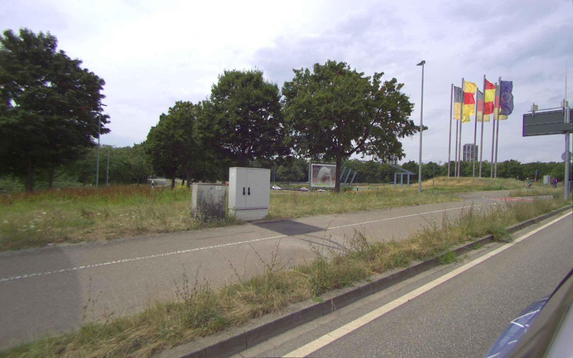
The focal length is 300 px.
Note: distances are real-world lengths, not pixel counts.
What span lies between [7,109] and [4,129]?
2.15 meters

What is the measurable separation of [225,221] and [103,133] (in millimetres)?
33153

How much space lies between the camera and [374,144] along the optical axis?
30.3 metres

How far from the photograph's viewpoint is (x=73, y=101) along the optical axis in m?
26.5

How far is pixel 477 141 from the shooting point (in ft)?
204

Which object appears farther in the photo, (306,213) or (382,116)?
(382,116)

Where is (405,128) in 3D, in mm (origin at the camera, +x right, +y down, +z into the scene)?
(11543, -4263, 27946)

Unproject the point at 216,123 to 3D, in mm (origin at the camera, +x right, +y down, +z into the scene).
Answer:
(-6815, -5192, 30679)

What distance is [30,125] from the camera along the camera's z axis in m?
23.4

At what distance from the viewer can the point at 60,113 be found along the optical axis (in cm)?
2945

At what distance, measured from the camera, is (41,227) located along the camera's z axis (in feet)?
18.8

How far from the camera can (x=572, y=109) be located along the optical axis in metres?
18.5

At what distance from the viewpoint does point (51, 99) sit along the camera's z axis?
2470 centimetres

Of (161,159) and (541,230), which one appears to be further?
(161,159)

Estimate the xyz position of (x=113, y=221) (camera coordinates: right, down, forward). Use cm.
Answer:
(-394, 104, 692)

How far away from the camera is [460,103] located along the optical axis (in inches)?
2335

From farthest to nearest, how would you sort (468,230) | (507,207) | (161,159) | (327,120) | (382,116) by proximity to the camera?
(161,159) → (382,116) → (327,120) → (507,207) → (468,230)

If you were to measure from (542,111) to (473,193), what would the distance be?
1392 centimetres

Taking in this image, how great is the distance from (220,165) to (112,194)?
27.0 m

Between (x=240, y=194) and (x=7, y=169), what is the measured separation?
2998cm

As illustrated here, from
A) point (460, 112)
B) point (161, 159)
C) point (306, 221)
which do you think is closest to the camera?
point (306, 221)

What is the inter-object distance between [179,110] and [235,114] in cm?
1310
